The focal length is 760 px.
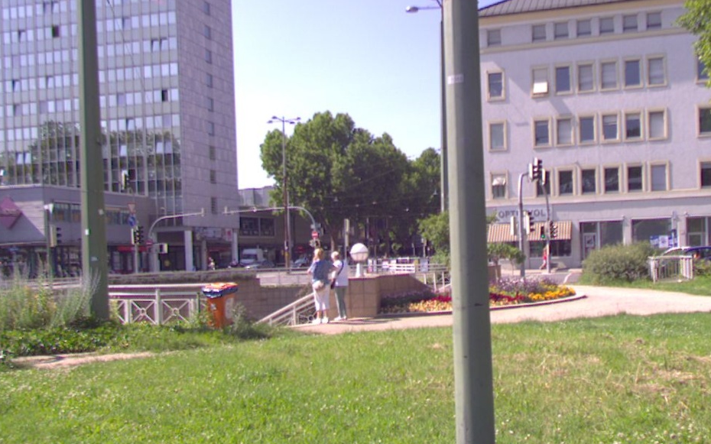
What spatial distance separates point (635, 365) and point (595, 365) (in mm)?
414

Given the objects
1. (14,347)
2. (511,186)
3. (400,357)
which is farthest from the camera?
(511,186)

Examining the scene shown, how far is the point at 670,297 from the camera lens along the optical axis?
67.3ft

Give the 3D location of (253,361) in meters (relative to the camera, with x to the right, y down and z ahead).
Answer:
(-1.08, 1.47, 8.28)

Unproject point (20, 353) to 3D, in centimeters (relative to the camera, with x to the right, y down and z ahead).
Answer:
(-500, 193, 1185)

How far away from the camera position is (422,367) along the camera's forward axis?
669 cm

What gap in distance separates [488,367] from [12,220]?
242 ft

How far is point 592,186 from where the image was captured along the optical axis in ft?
177

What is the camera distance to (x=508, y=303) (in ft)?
61.8

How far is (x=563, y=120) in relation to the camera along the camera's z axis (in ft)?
179

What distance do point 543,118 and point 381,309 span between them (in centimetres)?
4011

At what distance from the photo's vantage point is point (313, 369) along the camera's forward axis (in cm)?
733

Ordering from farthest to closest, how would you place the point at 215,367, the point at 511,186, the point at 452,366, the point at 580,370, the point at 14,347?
the point at 511,186 > the point at 14,347 > the point at 215,367 > the point at 452,366 > the point at 580,370

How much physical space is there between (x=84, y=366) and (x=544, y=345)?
5.98m

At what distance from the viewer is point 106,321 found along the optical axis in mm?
13949

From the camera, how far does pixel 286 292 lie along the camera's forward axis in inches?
1487

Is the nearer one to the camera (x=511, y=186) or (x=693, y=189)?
(x=693, y=189)

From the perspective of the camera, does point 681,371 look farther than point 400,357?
No

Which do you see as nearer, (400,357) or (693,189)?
(400,357)

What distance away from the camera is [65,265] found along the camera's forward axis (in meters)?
76.0

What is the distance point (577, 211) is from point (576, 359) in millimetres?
49694

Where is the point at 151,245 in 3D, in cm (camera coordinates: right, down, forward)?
(-2028, 237, 7883)

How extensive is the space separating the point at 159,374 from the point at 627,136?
50.4m
